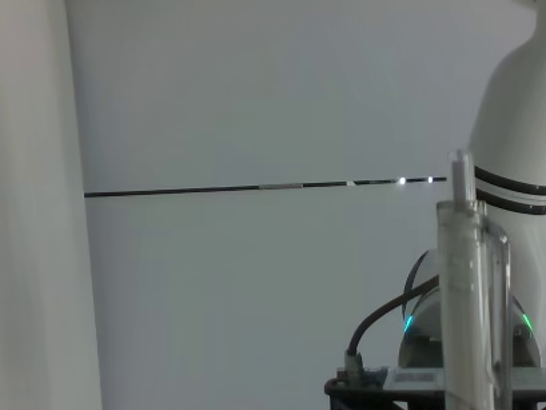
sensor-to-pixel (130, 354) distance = 83 cm.
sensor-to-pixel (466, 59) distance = 81 cm.
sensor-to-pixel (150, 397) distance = 84 cm.
